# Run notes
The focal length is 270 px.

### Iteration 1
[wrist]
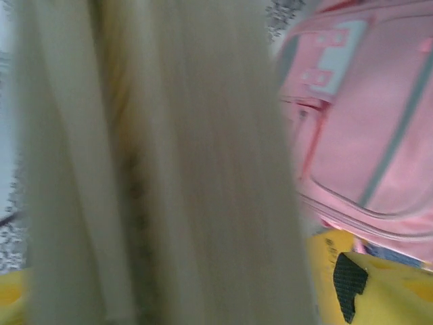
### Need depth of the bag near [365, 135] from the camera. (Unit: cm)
I'd estimate 30.3 cm.

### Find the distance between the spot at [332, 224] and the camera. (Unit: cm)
37.3 cm from the camera.

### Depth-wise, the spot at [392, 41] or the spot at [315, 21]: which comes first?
The closer one is the spot at [392, 41].


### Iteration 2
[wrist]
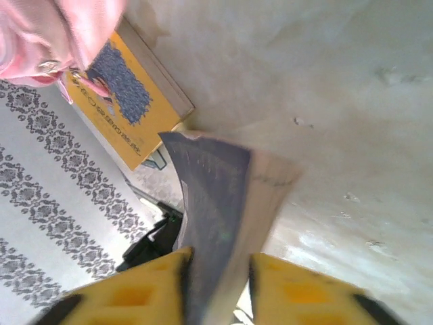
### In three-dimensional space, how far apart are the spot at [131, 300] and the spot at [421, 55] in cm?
About 11.7 cm, straight-line.

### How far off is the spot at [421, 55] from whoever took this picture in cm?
8.8 cm from the camera.


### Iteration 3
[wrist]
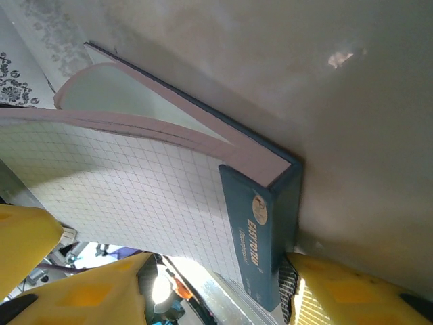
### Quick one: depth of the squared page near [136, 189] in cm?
10.5 cm from the camera.

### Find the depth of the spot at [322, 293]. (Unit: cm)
It's roughly 6.4 cm from the lens.

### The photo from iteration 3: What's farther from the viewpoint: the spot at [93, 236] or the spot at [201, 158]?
The spot at [93, 236], it's more distant.

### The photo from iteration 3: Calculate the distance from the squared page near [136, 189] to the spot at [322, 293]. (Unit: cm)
approx 7.3 cm

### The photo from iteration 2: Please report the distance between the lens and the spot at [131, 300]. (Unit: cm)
Roughly 6.9 cm from the viewpoint.

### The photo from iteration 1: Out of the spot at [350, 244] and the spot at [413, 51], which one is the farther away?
the spot at [350, 244]

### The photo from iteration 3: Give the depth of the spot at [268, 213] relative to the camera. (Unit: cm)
I'd estimate 6.8 cm.

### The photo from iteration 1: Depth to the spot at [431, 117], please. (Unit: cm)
The depth is 25.4 cm.

